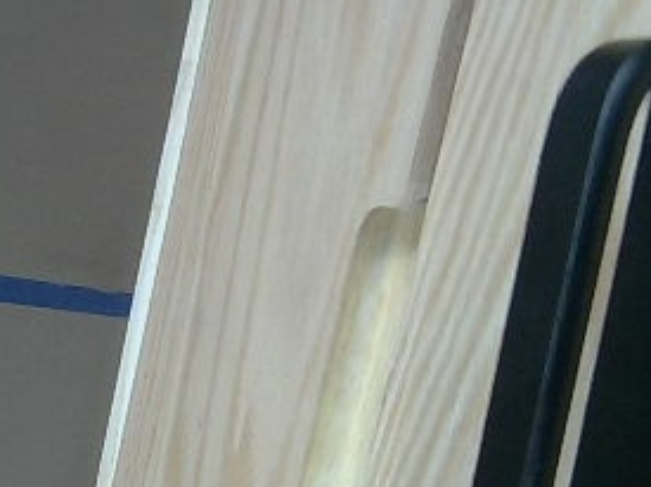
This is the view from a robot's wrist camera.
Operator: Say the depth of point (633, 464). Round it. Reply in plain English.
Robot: It's about 8 inches away.
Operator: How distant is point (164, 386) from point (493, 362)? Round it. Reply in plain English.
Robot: approx 6 inches
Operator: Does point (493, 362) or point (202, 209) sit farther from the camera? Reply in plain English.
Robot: Point (202, 209).
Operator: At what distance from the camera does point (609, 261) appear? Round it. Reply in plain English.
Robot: Somewhere near 8 inches.
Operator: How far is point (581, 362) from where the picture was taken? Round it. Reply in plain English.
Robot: I'd say 8 inches.
